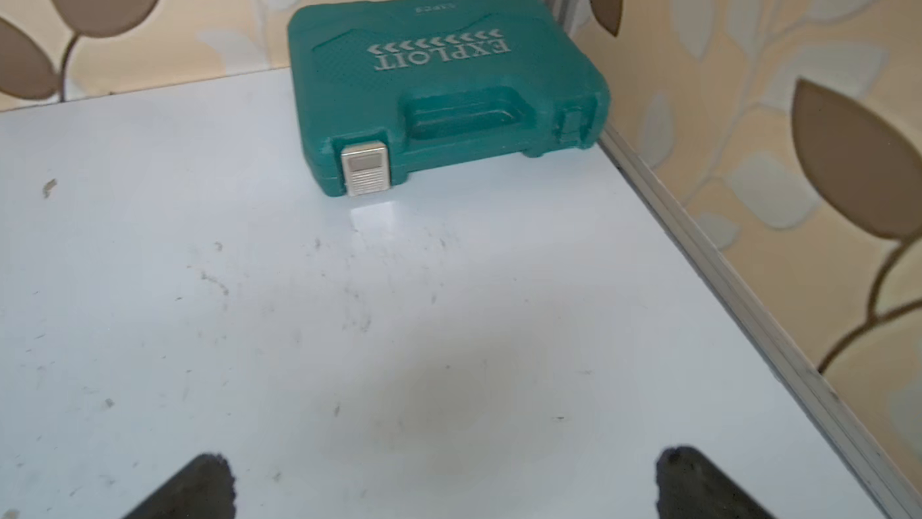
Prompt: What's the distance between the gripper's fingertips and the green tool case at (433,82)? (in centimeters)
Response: 31.2

